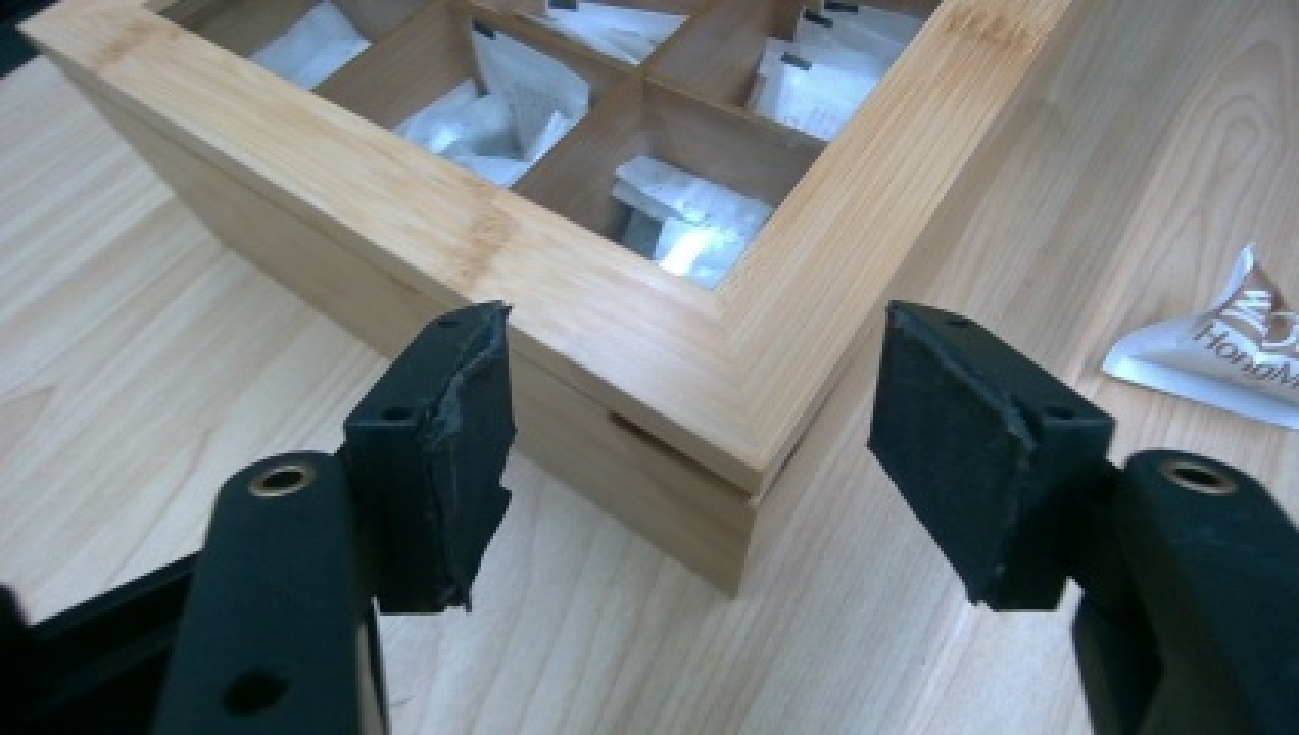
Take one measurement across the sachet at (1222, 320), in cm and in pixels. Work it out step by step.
Physical size: about 4.5 cm
Endpoints: (1198, 402), (1244, 247)
Size in pixels = sqrt((1244 - 1198)^2 + (402 - 247)^2) = 162 px
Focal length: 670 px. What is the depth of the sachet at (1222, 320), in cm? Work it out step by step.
Distance = focal length * physical size / size in pixels = 670 * 4.5 / 162 = 18.6 cm
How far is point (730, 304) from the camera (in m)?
0.117
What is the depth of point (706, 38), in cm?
18.1
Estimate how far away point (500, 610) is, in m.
0.176
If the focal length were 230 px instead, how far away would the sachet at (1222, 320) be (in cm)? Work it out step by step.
Distance = focal length * physical size / size in pixels = 230 * 4.5 / 162 = 6.4 cm
